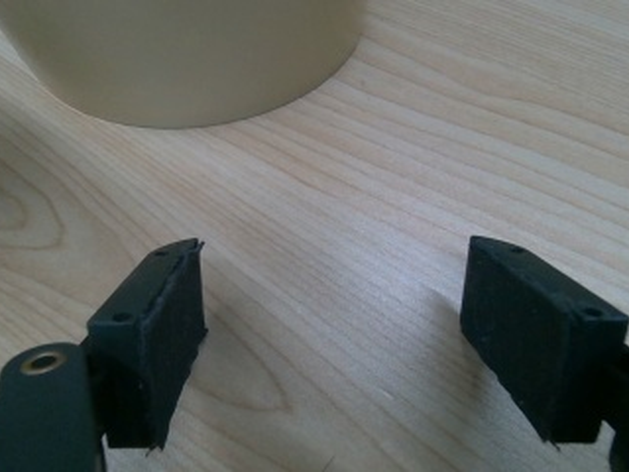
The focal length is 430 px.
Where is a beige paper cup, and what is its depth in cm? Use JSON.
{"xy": [154, 63], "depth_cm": 11.6}
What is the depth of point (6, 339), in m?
0.104
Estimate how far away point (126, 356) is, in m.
0.059
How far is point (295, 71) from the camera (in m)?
0.135
